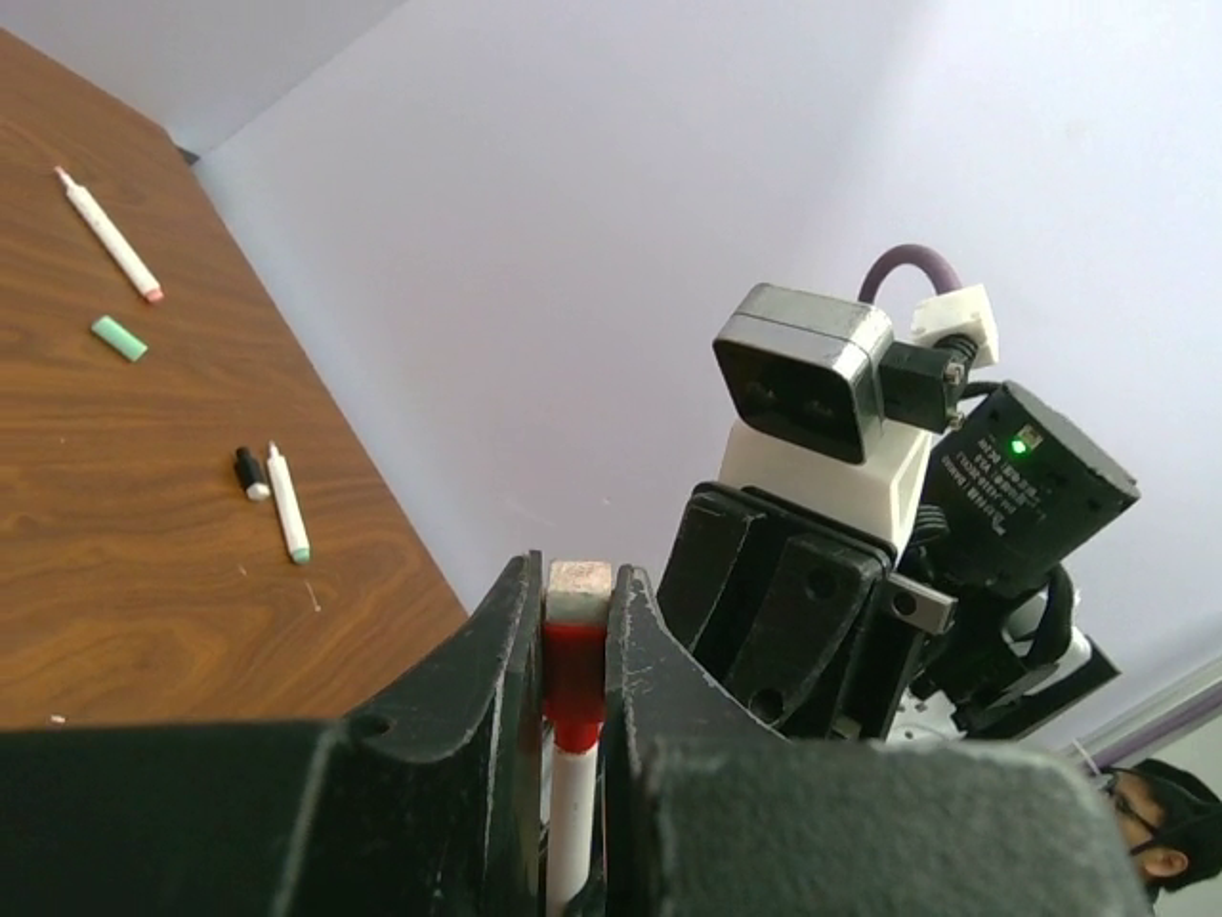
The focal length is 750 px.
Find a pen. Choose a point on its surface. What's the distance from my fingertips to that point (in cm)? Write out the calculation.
Where the fingertips would meet: pixel (581, 588), depth ≈ 14.8 cm
Pen: pixel (90, 211), depth ≈ 53.1 cm
Forward = object depth - fingertip depth = 53.1 - 14.8 = 38.3 cm
Right of the fingertips ≈ -37.6 cm
Down from the fingertips ≈ -20.7 cm
Straight-line distance = √(forward² + right² + down²) = √(38.3² + (-37.6)² + (-20.7)²) = 57.5 cm
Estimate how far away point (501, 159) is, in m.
0.794
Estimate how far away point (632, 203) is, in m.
0.773
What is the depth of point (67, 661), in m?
0.319
